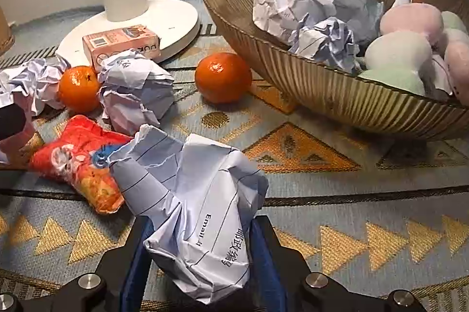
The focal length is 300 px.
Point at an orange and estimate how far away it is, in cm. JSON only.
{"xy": [223, 75], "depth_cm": 19.3}
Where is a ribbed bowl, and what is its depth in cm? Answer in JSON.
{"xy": [370, 105], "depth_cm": 11.3}
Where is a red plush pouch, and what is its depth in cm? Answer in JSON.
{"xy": [75, 160], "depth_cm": 16.1}
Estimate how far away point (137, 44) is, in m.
0.217
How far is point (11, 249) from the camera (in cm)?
15.4
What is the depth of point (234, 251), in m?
0.095
